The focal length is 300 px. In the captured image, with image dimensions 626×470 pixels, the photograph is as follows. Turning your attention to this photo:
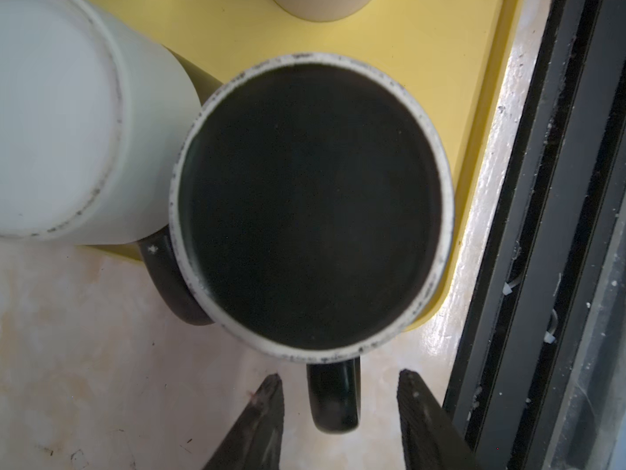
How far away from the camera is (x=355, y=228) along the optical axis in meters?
0.082

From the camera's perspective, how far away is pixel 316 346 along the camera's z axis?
0.277 feet

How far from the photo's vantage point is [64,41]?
0.085 m

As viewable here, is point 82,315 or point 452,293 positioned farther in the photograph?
point 82,315

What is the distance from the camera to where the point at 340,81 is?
0.253 feet

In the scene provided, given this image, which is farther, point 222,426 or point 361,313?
point 222,426

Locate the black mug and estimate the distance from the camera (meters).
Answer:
[309,203], 0.083 meters

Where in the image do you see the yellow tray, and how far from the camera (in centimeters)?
(438, 42), 15.8 centimeters

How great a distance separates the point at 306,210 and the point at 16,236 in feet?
0.269

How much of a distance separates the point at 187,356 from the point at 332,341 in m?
0.156

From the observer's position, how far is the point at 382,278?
81 millimetres

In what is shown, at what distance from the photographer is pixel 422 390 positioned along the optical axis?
0.077 m

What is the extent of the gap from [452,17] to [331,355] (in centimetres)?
17.8

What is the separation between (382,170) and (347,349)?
47 mm

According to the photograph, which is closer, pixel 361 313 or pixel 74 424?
pixel 361 313

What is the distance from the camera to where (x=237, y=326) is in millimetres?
88

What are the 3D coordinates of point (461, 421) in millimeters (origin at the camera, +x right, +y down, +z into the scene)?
(92, 107, 178)

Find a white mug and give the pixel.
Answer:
(11, 106)

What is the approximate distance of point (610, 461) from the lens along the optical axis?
0.531 feet

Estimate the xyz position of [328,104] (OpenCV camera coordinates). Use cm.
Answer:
(0.5, -3.3, 7.9)
